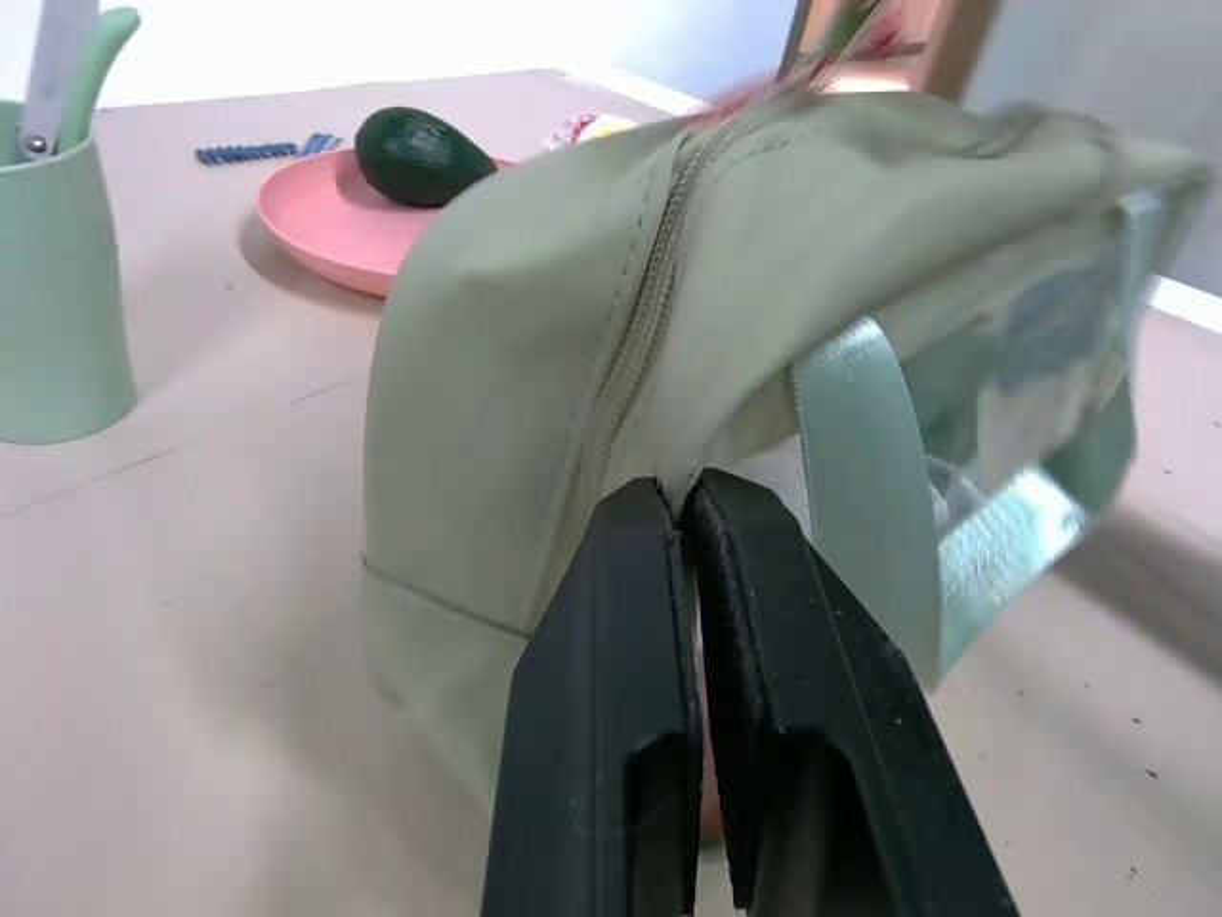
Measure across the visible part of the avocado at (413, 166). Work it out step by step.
Actual span ≈ 5.9 cm
Endpoints: (390, 198), (446, 123)
Span in the image = √((446 - 390)² + (198 - 123)²) = 94 px
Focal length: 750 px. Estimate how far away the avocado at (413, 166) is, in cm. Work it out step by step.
Depth = focal length · actual span / span in the image = 750 · 5.9 / 94 = 47.1 cm
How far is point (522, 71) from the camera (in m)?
0.83
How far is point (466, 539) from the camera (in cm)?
13.7
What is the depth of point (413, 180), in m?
0.46
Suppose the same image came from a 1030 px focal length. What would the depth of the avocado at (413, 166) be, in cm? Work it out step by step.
Depth = focal length · actual span / span in the image = 1030 · 5.9 / 94 = 64.6 cm
